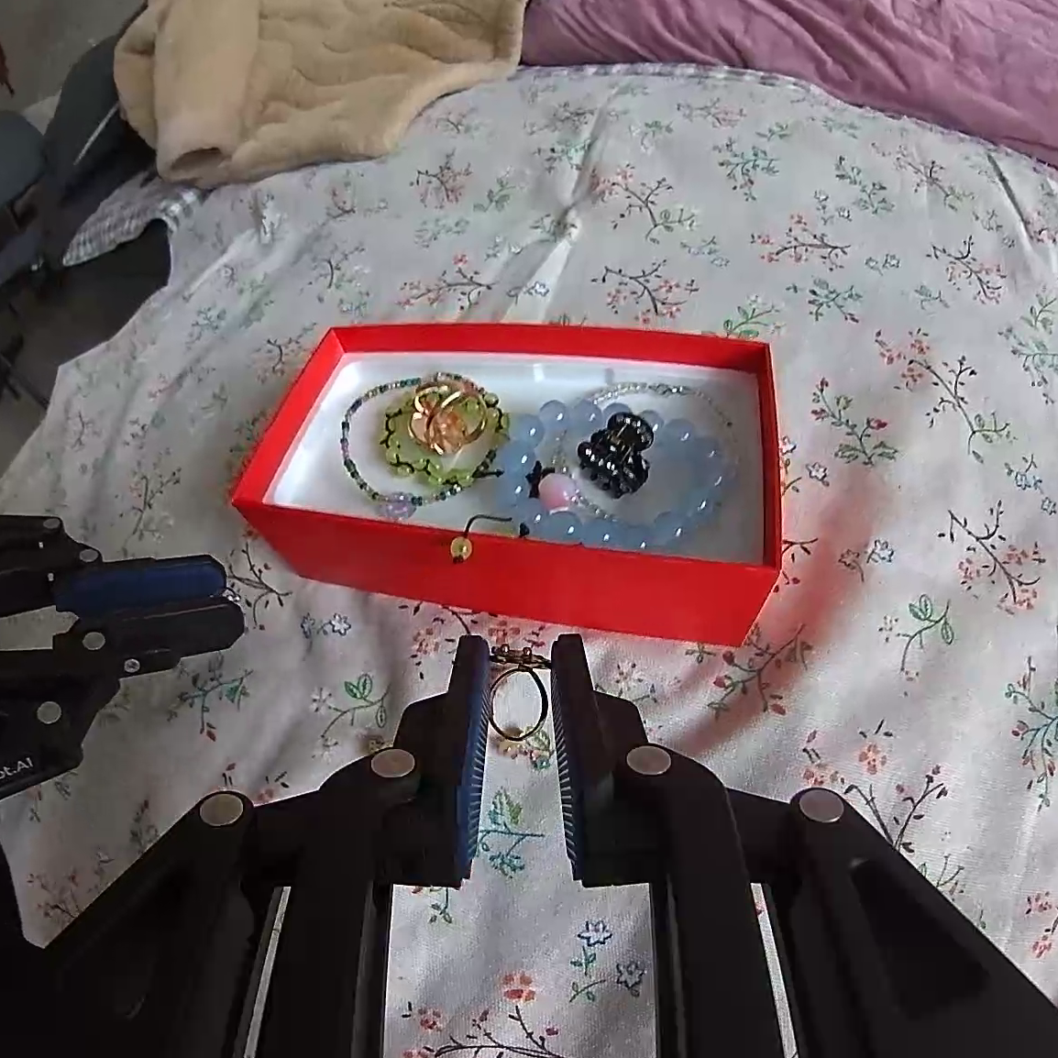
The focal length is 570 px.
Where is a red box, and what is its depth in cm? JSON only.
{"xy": [665, 596], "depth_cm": 16.3}
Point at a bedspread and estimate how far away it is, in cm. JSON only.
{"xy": [986, 637], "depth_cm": 15.7}
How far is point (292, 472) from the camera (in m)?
0.21
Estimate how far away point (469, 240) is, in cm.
34.1
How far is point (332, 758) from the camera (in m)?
0.18
